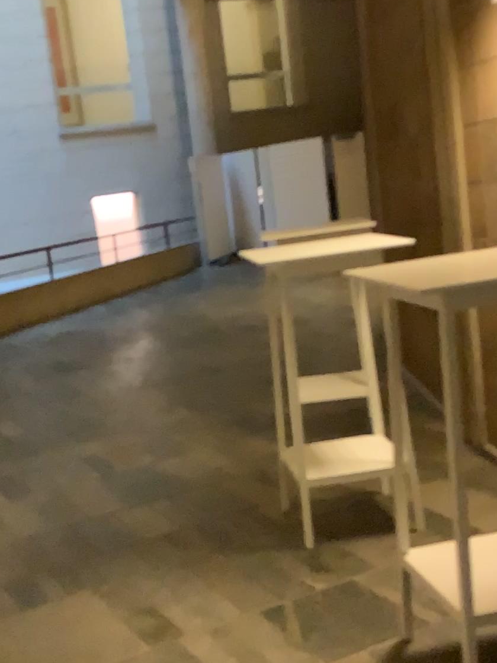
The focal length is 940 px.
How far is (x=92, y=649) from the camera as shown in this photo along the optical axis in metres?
3.10

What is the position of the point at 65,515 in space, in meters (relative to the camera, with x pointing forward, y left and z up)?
(4.38, 0.86, -0.86)

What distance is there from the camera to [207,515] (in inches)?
165

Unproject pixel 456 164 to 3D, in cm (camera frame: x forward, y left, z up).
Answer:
(463, -100, 81)

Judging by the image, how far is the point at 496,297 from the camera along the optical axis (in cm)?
243

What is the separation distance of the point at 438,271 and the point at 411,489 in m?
0.74

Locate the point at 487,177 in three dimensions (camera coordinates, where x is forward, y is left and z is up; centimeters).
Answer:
(426, -106, 68)

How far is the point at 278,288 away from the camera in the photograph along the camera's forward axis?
146 inches

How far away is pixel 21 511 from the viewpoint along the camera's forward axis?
4491mm

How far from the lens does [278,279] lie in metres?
3.69

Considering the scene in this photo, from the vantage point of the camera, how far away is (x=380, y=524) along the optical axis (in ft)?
13.0

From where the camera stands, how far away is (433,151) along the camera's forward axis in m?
5.06

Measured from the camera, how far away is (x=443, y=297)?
2.43 metres
